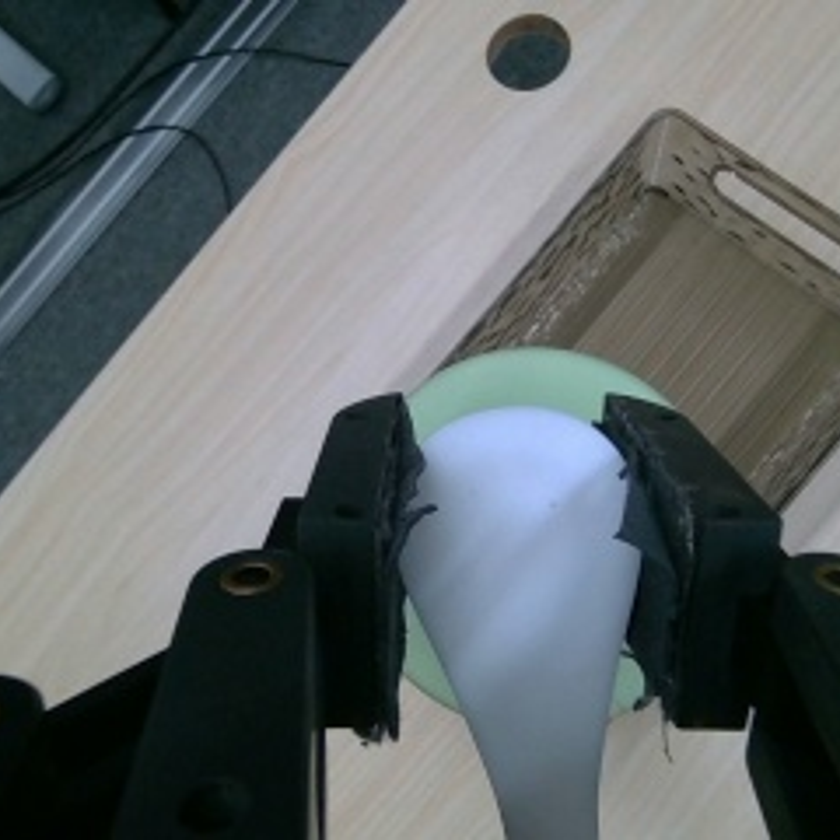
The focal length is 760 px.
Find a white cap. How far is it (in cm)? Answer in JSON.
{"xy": [512, 561], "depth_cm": 9.2}
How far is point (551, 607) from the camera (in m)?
0.088
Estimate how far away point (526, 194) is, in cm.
43.3
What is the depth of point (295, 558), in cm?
7.6
